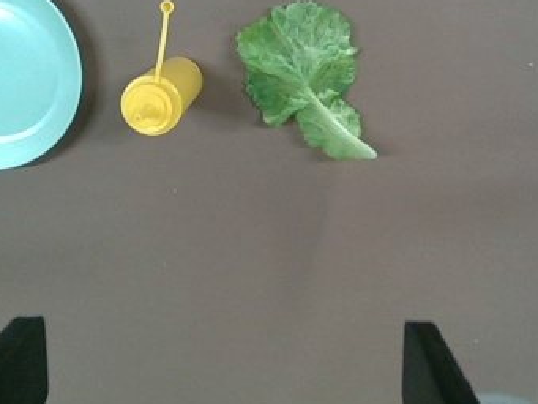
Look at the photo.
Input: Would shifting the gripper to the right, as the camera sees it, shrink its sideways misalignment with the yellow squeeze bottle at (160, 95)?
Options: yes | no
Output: no
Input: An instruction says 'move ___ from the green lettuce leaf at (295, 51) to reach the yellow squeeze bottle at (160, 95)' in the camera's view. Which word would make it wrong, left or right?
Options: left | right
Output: right
